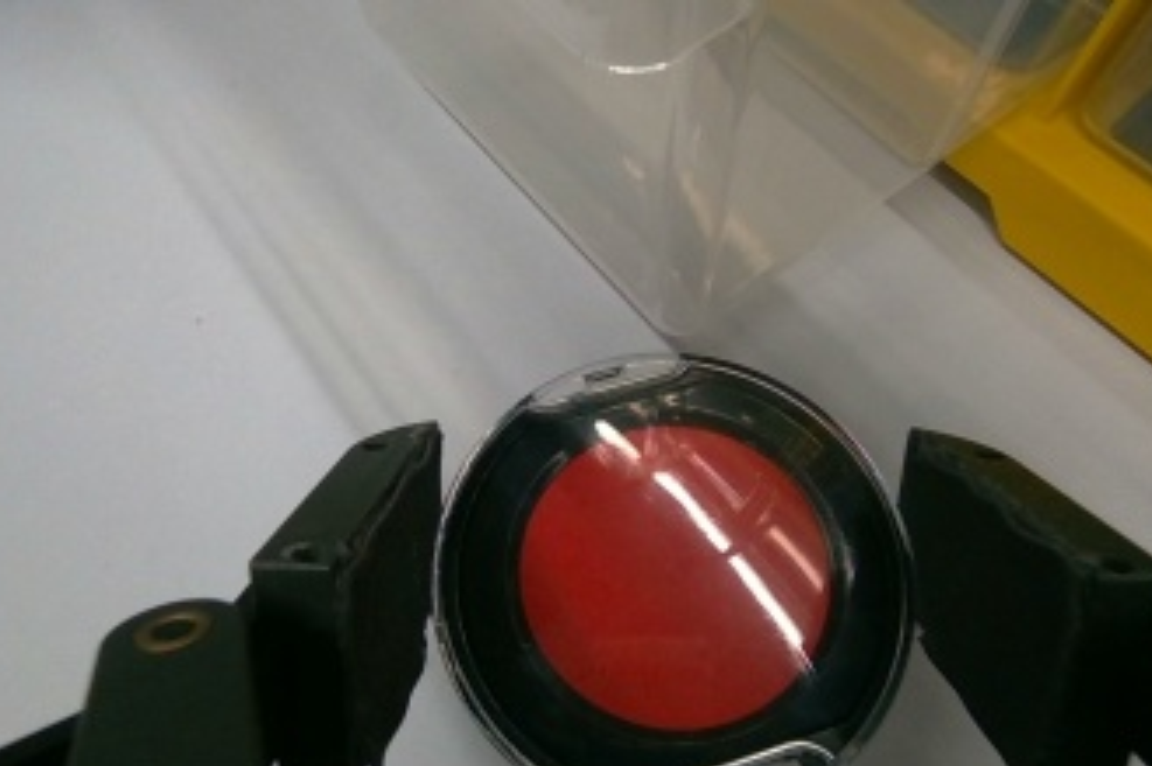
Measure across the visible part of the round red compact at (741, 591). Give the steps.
Real span ≈ 5.4 cm
Edges: (435, 591), (908, 591)
Span in the image = 908 − 435 = 473 px
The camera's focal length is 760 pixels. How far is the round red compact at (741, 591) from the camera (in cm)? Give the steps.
Distance from the camera = focal length × real span / span in the image = 760 × 5.4 / 473 = 8.7 cm
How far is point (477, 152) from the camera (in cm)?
19.0
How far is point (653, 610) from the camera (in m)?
0.084
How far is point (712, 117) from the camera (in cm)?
19.5
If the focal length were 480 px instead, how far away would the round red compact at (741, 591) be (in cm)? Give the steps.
Distance from the camera = focal length × real span / span in the image = 480 × 5.4 / 473 = 5.5 cm
